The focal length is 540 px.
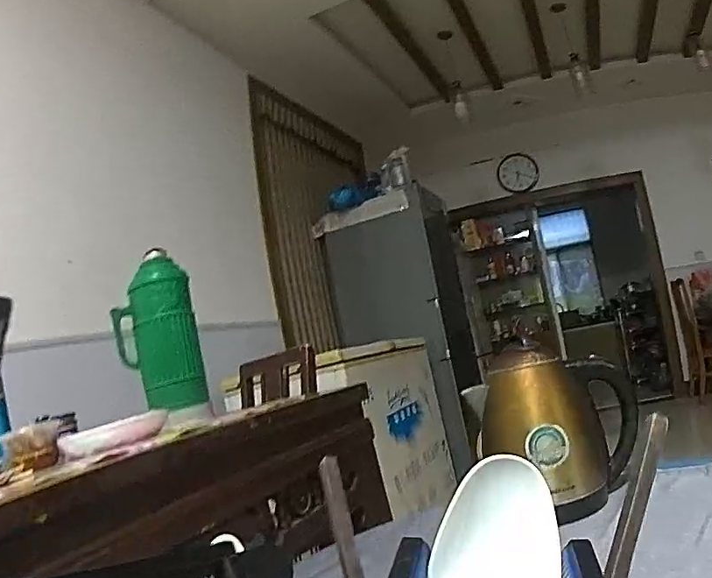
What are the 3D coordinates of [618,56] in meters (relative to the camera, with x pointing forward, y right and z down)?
(3.590, 1.870, -1.936)

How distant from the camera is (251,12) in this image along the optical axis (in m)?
2.529

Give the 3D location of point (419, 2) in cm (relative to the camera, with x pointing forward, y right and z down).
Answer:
(285.9, 26.1, -171.4)

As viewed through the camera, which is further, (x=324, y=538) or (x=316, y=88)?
(x=316, y=88)

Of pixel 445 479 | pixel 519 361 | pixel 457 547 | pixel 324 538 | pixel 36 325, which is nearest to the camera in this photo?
pixel 457 547

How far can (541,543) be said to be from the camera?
11.0 cm

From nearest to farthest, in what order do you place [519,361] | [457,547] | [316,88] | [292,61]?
[457,547], [519,361], [292,61], [316,88]

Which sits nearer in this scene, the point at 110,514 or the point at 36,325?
the point at 110,514

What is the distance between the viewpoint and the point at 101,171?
186.2 cm

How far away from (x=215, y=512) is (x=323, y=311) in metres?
2.586

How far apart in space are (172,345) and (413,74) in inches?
129.36

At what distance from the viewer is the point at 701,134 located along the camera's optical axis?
12.951ft

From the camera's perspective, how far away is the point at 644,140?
4171mm

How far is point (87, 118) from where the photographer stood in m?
1.826

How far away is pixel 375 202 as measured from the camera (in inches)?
127.01

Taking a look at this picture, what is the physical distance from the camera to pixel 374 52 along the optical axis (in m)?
3.333

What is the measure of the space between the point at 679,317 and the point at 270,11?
3842 millimetres

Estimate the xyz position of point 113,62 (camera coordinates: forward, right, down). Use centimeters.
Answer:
(199.2, -106.9, -99.8)

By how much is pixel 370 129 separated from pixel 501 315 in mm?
2027

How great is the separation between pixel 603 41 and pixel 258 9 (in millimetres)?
2404

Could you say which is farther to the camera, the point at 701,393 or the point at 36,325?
the point at 701,393

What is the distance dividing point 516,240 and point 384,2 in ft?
8.691

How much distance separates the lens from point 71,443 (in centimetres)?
69.5
